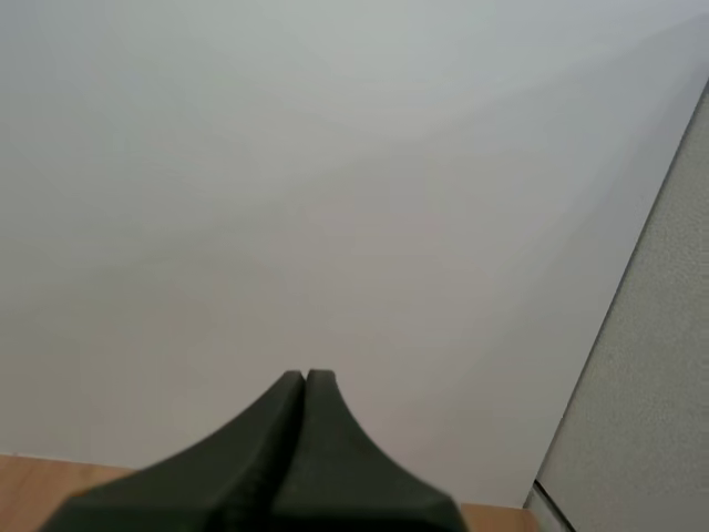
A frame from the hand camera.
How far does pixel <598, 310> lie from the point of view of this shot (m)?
0.499 m
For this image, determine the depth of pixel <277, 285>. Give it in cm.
43.0 cm
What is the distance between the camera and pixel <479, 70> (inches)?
15.5 in
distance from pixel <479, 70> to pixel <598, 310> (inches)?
12.1 in
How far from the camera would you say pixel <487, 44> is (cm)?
38.6 cm
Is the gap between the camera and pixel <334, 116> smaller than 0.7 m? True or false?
true
